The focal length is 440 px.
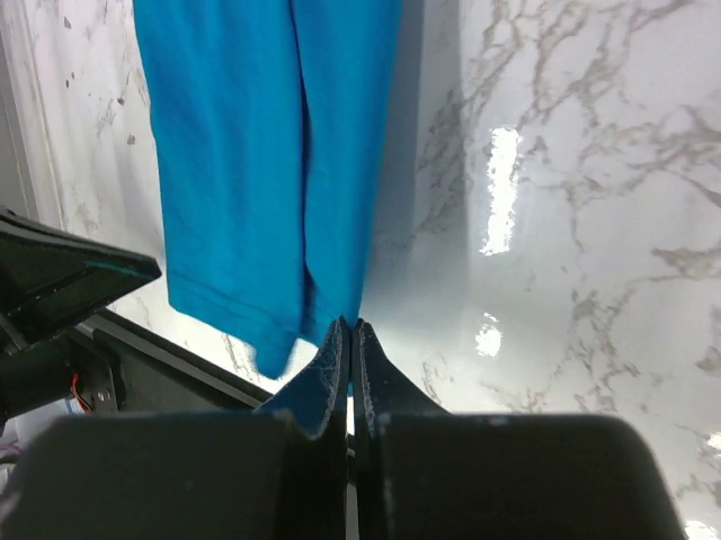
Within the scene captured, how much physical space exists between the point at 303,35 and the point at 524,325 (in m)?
0.136

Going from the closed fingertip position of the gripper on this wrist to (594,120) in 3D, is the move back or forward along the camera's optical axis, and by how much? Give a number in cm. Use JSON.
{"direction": "back", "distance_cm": 2.2}

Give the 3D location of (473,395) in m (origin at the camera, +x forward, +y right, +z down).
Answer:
(0.172, 0.045, 0.049)

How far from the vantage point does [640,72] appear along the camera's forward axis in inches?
4.65

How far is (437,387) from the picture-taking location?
7.16 inches

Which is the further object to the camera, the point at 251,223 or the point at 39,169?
the point at 39,169

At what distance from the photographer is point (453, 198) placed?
159 mm

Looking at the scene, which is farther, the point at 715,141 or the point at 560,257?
the point at 560,257

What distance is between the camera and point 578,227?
0.136 metres

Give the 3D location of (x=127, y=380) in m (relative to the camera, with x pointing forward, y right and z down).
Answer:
(0.371, -0.196, 0.093)

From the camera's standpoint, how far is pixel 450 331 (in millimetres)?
173

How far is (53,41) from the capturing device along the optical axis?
0.323 m

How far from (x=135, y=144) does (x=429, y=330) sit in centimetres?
23.0

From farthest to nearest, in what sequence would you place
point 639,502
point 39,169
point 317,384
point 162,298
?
point 39,169 > point 162,298 > point 317,384 > point 639,502

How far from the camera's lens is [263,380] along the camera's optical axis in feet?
0.842

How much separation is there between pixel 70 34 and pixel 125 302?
196mm

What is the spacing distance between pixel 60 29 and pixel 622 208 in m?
0.379

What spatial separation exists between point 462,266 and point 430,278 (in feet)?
0.048

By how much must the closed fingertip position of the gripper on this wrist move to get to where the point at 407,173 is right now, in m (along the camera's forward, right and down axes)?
(0.019, 0.021, -0.058)

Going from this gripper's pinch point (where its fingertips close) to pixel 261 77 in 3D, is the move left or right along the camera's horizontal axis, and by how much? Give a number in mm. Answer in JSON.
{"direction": "left", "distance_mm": 39}

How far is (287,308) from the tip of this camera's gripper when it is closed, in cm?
7.7

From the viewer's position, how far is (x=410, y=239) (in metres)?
0.174

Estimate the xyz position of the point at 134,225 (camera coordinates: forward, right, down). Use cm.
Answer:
(31.0, -15.8, -3.2)

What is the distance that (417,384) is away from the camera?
18.8 centimetres

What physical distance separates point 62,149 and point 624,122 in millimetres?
397

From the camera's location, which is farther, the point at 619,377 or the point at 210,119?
the point at 210,119

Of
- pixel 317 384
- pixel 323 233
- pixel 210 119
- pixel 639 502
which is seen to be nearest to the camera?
pixel 639 502
